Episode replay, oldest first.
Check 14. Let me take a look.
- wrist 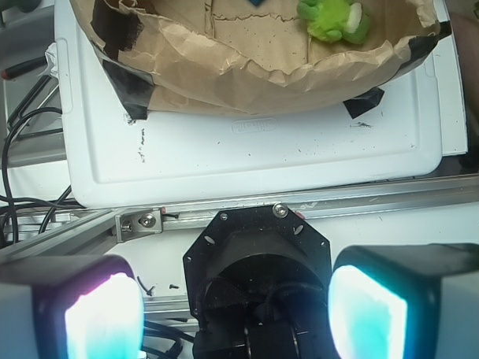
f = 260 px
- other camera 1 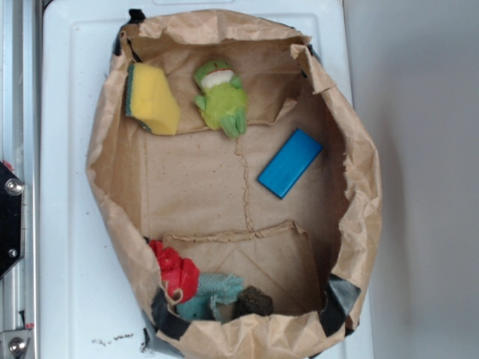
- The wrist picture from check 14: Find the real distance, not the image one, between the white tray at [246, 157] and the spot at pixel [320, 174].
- about 0.077 m
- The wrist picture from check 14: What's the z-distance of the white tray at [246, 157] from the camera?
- about 0.266 m
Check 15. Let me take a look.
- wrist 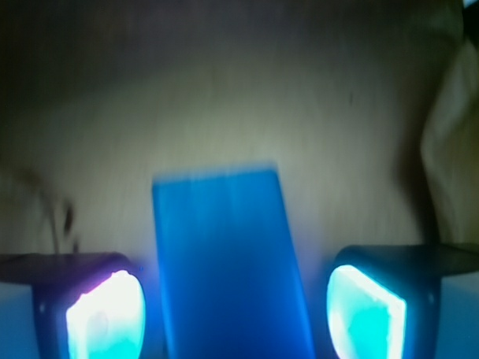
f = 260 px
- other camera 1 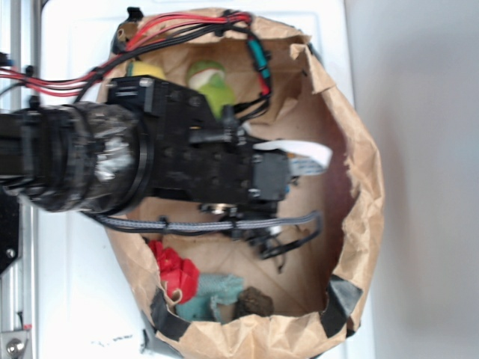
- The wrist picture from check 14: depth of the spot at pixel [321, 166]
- about 0.266 m
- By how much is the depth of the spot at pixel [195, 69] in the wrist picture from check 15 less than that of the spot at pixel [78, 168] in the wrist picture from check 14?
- 0.178 m
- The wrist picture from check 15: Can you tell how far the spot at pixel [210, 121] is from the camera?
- about 0.079 m
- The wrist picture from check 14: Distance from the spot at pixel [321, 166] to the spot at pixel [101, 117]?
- about 0.235 m
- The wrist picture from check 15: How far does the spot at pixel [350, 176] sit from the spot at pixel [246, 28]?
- about 0.057 m
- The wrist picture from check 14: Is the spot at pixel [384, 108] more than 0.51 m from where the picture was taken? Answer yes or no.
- no
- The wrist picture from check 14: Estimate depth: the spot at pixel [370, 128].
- about 0.270 m
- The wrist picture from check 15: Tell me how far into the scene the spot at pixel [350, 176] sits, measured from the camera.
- about 0.078 m
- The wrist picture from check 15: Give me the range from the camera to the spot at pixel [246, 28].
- about 0.083 m
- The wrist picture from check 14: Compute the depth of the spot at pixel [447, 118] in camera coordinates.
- about 0.273 m
